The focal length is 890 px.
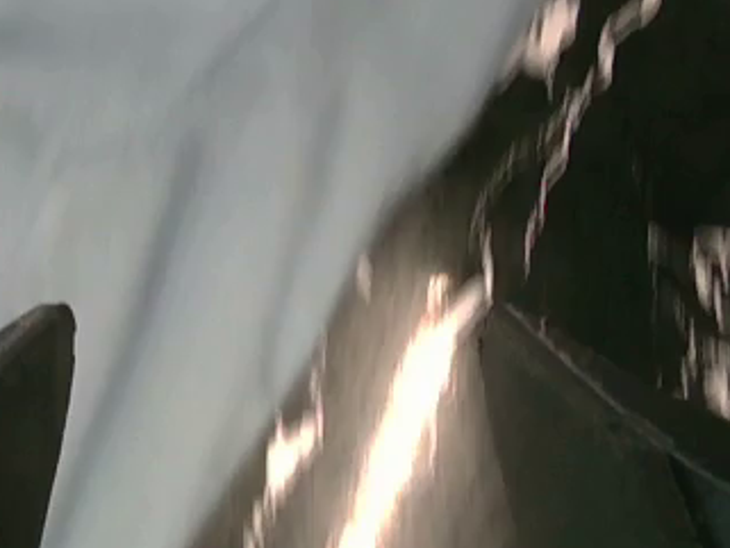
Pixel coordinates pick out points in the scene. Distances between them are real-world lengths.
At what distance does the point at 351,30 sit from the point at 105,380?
0.150 metres

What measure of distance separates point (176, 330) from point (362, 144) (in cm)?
9.2

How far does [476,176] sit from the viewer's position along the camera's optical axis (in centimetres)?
27.7

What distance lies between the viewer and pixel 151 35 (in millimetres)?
285

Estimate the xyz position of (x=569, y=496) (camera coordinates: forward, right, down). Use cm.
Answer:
(11.1, 2.4, 2.7)

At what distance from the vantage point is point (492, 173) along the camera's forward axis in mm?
276

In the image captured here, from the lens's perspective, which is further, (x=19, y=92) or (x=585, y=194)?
(x=19, y=92)

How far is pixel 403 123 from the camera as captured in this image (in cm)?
27.7

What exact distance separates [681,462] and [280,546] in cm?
24.8

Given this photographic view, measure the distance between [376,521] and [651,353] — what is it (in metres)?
0.106

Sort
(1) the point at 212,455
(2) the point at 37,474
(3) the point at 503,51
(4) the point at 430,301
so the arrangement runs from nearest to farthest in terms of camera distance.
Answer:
(2) the point at 37,474, (3) the point at 503,51, (4) the point at 430,301, (1) the point at 212,455

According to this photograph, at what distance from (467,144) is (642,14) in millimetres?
62

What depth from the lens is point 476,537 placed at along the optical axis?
30.2 cm

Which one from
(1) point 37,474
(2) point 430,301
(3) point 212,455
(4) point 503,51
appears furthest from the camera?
(3) point 212,455

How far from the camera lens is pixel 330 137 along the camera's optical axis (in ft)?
0.924

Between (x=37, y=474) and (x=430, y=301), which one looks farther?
(x=430, y=301)

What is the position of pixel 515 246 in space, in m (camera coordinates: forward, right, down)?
(0.280, 0.046, -0.009)

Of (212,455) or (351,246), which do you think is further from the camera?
(212,455)

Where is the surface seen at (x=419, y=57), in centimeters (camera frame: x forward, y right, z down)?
(27.2, 1.6, -6.6)

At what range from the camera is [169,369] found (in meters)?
0.309

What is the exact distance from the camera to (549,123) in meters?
0.270

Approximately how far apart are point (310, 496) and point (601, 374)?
0.686 ft

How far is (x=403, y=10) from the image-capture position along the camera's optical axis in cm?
27.0
